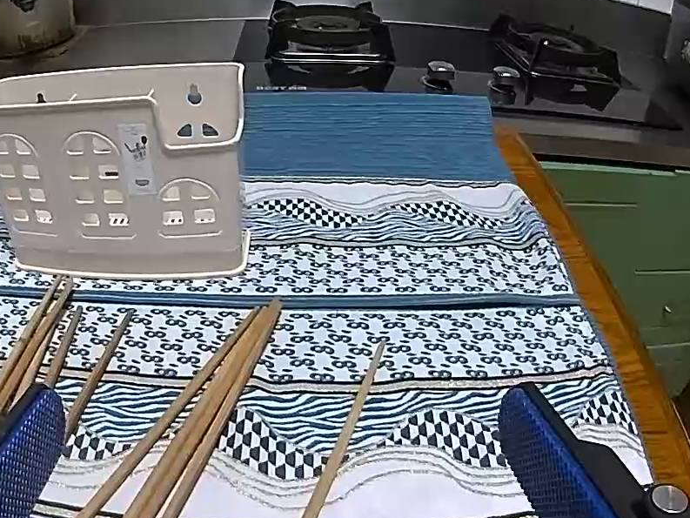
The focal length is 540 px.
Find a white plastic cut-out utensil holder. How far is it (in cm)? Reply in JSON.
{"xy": [111, 170], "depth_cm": 34.1}
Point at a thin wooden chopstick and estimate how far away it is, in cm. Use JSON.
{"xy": [121, 473], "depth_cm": 26.6}
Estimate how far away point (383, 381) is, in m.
0.320
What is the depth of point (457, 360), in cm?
32.7
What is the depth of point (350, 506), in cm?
25.6
